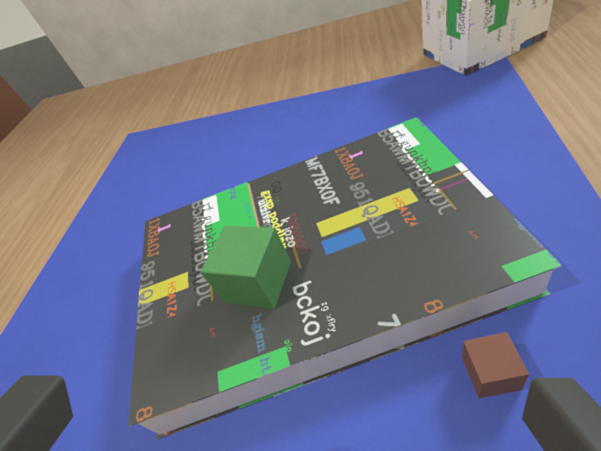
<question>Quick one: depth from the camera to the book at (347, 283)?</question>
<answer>19.2 cm.</answer>
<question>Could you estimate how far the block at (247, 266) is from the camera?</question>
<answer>17.7 cm.</answer>
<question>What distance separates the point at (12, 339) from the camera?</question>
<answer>26.5 cm.</answer>
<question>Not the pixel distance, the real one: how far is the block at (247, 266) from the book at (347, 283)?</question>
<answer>5.2 cm.</answer>
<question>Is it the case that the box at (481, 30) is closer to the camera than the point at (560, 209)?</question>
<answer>Nope.</answer>
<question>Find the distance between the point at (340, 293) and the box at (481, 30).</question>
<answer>25.9 cm.</answer>
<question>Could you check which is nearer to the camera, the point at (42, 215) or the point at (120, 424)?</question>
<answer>The point at (120, 424).</answer>
